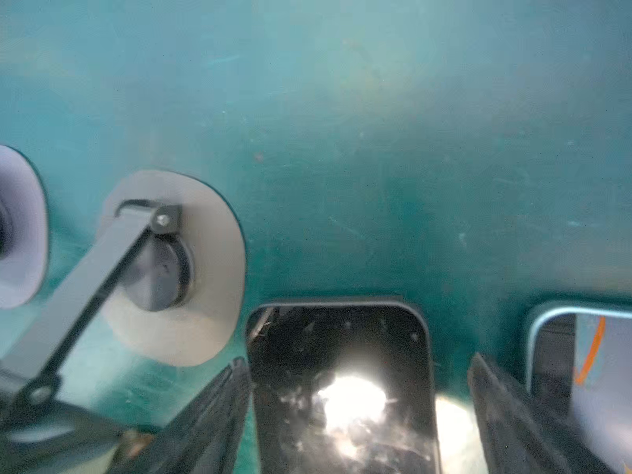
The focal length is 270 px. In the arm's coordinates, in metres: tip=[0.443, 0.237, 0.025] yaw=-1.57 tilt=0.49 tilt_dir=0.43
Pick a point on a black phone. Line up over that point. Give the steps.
Black phone: pixel (339, 390)
Spot straight below the gripper: (355, 361)
Gap right in the image ≈ -0.006 m
Gap up in the image ≈ -0.011 m
Image right, in the arm's axes = (cos(yaw), sin(yaw)) = (cos(-1.57), sin(-1.57)) = (0.001, -1.000)
Image up, in the arm's axes = (-sin(yaw), cos(yaw)) = (1.000, 0.001)
Move = gap right * image right + gap up * image up = -0.006 * (0.001, -1.000) + (-0.011) * (1.000, 0.001) = (-0.011, 0.006) m
Goal = tip + move = (0.443, 0.237) + (-0.011, 0.006) = (0.432, 0.243) m
Distance to move = sqrt((-0.011)^2 + 0.006^2) = 0.013 m
Lined up before moving (within 0.02 m)? 0.013 < 0.02, so yes
